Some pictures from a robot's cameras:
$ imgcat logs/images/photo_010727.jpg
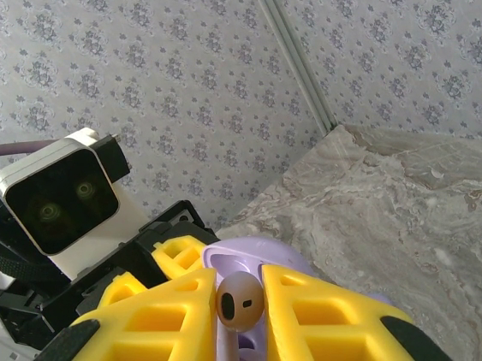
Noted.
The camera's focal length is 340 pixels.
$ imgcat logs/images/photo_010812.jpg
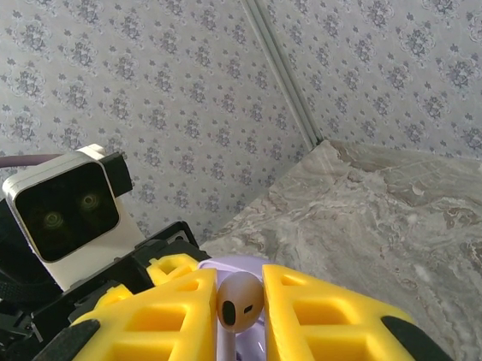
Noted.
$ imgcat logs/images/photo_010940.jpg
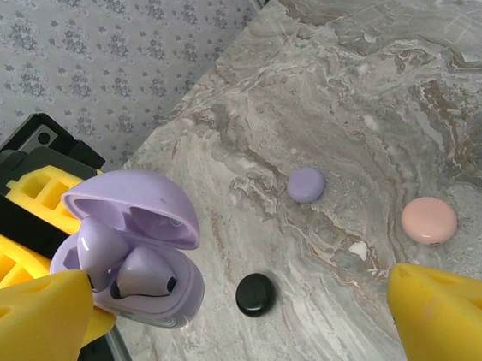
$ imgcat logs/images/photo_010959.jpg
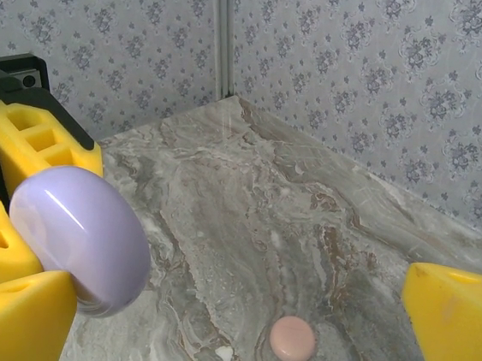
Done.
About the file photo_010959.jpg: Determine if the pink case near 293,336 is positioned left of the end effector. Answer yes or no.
No
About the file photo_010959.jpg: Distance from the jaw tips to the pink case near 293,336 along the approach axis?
17.8 centimetres
